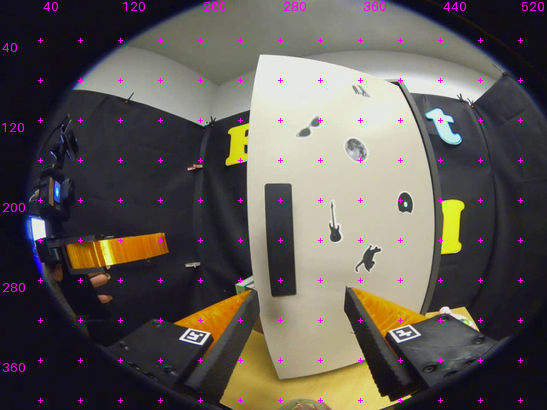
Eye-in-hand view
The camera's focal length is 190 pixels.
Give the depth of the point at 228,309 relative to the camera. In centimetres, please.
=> 10.7 cm
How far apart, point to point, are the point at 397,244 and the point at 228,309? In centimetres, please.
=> 28.1 cm
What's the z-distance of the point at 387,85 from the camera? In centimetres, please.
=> 28.7 cm
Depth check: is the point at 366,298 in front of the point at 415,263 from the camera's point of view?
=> yes
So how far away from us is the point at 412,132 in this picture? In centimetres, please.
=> 27.3 cm
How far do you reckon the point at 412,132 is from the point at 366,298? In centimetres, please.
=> 37.8 cm
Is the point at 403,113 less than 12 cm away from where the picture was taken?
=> no
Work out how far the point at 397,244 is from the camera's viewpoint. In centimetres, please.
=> 24.9 cm
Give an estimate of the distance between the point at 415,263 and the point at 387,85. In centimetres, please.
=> 46.8 cm
